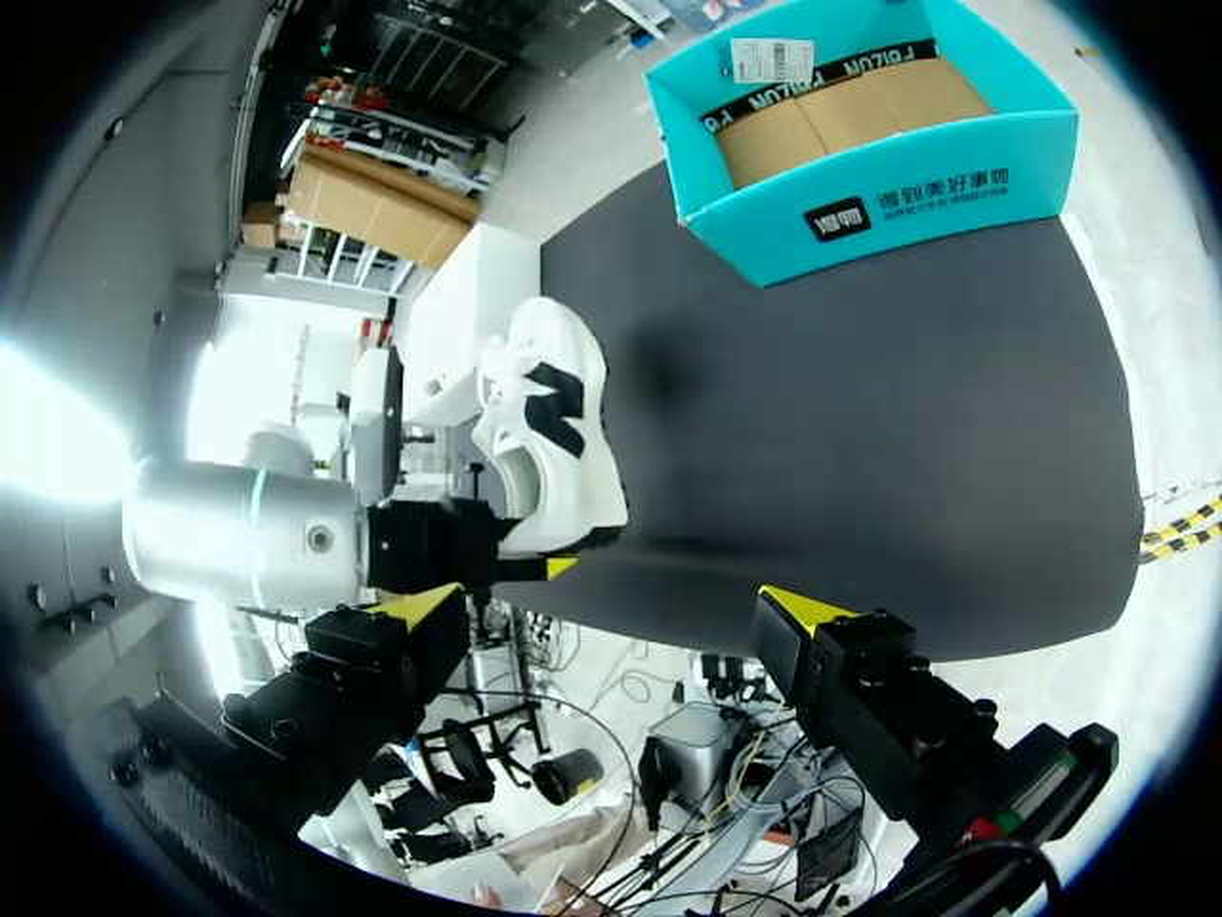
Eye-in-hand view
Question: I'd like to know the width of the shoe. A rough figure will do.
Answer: Approx. 13cm.

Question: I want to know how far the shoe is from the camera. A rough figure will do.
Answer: Approx. 36cm.

